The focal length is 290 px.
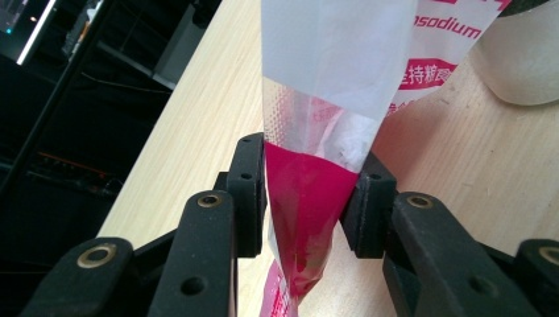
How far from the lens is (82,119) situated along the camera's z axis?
1.40m

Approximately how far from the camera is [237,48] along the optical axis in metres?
0.38

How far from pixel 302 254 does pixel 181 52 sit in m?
1.67

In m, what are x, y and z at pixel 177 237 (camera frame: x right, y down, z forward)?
(-0.022, 0.017, 0.062)

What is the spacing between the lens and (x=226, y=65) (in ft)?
1.25

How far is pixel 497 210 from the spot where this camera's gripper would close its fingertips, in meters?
0.09

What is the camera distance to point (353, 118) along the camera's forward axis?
74 mm

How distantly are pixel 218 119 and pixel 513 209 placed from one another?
0.938ft

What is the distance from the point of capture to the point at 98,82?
141.0 centimetres

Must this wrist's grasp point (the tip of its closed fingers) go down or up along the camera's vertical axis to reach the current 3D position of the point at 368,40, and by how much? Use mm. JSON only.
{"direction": "up", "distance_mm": 29}

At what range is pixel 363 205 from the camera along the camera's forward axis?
0.270ft

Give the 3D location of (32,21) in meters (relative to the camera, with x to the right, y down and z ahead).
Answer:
(-1.044, -0.578, 1.203)

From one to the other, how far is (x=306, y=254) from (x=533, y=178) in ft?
0.36

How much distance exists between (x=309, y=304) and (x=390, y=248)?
4.62 inches

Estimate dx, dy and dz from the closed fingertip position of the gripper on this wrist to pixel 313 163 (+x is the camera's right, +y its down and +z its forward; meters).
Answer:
(-0.001, -0.001, -0.035)

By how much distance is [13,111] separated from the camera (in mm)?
1259

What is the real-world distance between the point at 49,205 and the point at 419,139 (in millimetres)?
1476

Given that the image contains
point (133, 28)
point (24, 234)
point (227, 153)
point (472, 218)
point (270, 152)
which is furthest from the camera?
point (133, 28)

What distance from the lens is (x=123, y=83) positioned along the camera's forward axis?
1522 mm

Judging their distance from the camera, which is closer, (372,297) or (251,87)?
(372,297)

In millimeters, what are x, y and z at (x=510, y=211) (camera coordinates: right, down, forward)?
(102, 23, 125)

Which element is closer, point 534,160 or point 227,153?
point 534,160

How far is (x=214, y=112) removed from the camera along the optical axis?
353 mm

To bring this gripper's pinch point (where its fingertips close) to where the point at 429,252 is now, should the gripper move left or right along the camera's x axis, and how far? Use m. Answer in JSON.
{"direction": "right", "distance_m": 0.020}

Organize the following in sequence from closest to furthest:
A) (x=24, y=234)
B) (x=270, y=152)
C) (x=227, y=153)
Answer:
(x=270, y=152) → (x=227, y=153) → (x=24, y=234)

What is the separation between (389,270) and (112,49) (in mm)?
1622
